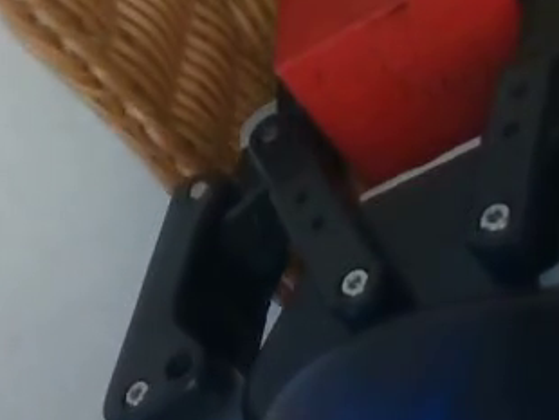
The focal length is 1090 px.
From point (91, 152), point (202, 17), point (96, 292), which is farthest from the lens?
point (96, 292)

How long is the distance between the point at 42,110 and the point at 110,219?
49mm

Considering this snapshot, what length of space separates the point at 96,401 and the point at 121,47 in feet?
0.64

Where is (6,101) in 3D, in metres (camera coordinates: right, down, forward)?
(-0.091, -0.036, 0.364)

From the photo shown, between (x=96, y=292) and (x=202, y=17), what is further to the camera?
(x=96, y=292)

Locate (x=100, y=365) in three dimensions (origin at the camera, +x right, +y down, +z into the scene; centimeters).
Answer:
(-7.0, 6.0, 43.3)

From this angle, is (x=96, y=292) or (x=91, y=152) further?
(x=96, y=292)

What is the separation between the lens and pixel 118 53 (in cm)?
29.3

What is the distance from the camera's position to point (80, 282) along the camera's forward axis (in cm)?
40.9

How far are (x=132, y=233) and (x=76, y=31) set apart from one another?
0.13 metres

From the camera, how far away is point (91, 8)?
0.947 feet

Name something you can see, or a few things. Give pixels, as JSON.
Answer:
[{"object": "red cube", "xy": [397, 44]}]

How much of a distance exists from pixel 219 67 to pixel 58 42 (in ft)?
0.20

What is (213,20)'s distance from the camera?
0.33 m

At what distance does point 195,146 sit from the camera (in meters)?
0.31

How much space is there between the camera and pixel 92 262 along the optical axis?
404mm

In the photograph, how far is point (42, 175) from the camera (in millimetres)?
382

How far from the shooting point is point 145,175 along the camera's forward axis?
0.38 meters
